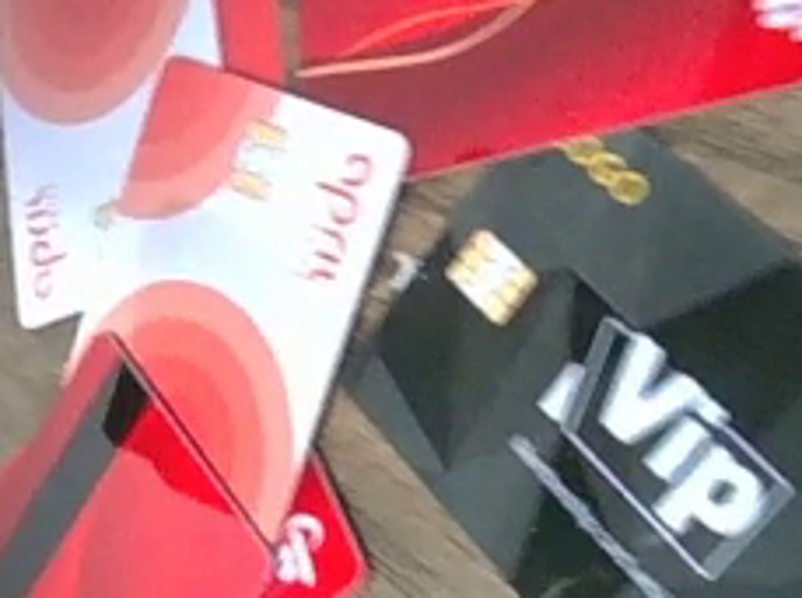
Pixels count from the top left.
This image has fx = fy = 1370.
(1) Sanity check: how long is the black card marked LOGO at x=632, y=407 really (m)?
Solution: roughly 0.029m
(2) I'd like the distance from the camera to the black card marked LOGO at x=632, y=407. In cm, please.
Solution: roughly 16.5cm
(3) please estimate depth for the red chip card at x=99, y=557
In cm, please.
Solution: roughly 22.3cm
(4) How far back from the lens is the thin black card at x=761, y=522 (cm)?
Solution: roughly 15.4cm
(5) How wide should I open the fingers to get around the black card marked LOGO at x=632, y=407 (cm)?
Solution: roughly 1.6cm
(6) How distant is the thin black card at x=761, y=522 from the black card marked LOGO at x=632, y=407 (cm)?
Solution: roughly 2.1cm
